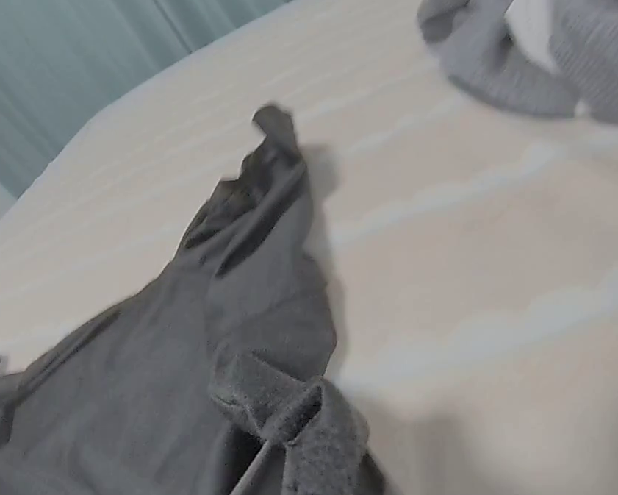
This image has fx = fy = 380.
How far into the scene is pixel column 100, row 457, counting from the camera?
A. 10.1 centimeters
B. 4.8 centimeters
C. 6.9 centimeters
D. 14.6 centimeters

D

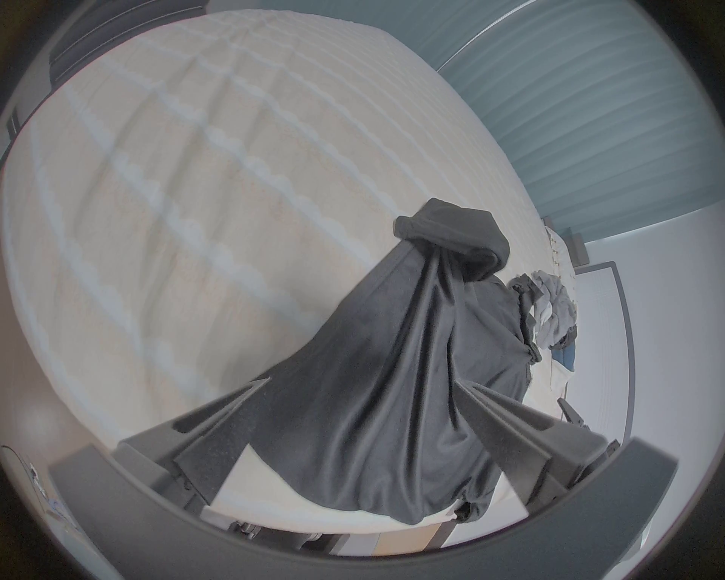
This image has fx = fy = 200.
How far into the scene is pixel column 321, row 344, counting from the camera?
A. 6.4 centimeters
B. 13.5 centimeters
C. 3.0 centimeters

B

